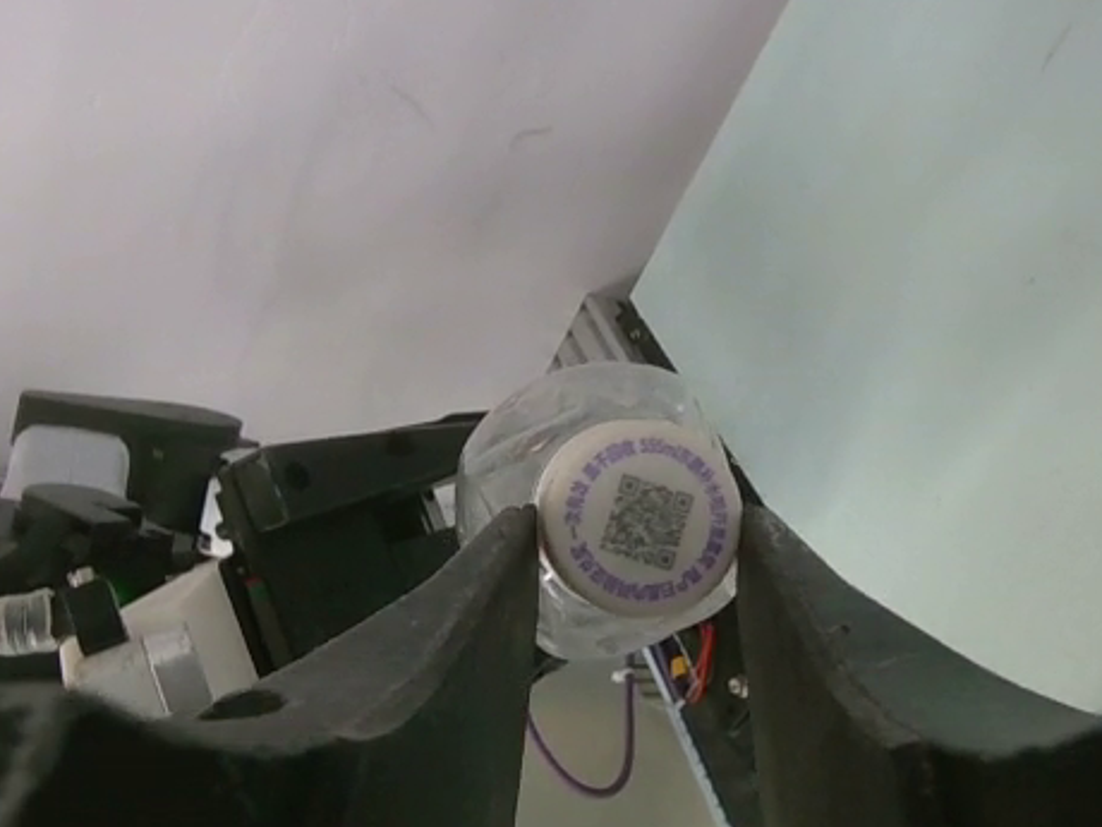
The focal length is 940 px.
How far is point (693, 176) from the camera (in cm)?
74.9
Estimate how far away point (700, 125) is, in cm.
78.3
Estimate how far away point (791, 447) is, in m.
0.609
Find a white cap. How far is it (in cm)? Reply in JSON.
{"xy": [638, 499], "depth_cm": 13.9}
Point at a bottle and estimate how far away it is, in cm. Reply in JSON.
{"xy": [604, 442], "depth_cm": 14.2}
